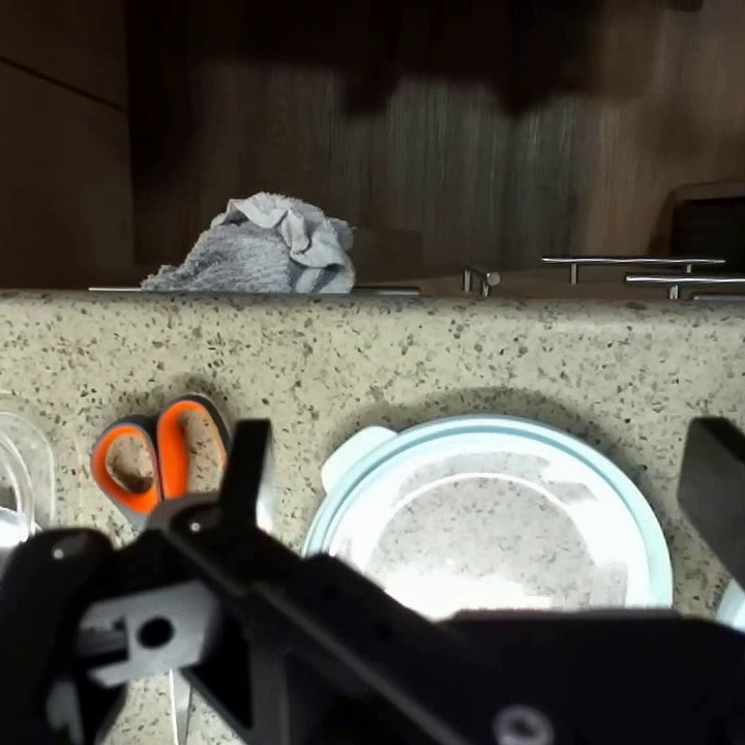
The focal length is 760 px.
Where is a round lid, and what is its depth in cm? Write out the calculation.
Pixel: (481, 513)
Edges: (312, 525), (647, 506)
Size in the image = √((647 - 312)² + (525 - 506)²) = 336 px
Real size ≈ 16.8 cm
Depth = focal length × real size / size in the image = 760 × 16.8 / 336 = 38.0 cm
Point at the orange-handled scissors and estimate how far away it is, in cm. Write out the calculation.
Pixel: (158, 436)
Edges: (101, 488), (223, 425)
Size in the image = √((223 - 101)² + (488 - 425)²) = 137 px
Real size ≈ 7.2 cm
Depth = focal length × real size / size in the image = 760 × 7.2 / 137 = 39.9 cm
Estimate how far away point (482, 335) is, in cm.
37.8
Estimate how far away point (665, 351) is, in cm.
37.5
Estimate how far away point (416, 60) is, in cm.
115.0
